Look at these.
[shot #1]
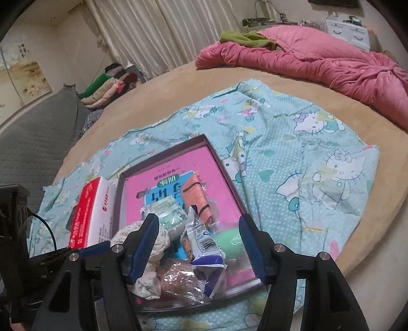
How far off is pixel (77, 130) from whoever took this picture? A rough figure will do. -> about 1155 mm
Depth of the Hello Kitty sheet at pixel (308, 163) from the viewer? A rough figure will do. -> about 232 mm
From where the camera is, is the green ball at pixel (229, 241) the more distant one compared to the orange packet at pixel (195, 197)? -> no
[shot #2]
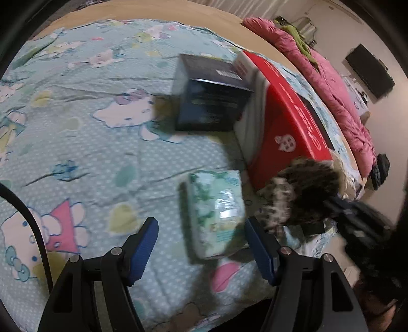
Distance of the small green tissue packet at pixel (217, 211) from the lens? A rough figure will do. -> about 120 mm
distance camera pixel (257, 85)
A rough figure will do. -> about 147 mm
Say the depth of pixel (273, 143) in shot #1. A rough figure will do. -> about 294 mm
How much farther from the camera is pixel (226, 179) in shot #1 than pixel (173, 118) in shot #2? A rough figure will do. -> 98 mm
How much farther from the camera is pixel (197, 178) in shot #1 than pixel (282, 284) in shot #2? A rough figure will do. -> 222 mm
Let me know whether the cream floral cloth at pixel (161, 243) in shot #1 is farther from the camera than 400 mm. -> no
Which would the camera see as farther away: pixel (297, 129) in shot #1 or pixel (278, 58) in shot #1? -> pixel (278, 58) in shot #1
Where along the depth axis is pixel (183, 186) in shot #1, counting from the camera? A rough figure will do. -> about 280 mm
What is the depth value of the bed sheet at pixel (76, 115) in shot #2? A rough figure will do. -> about 124 mm
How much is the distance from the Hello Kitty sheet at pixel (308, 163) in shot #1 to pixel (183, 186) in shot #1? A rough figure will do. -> about 222 mm
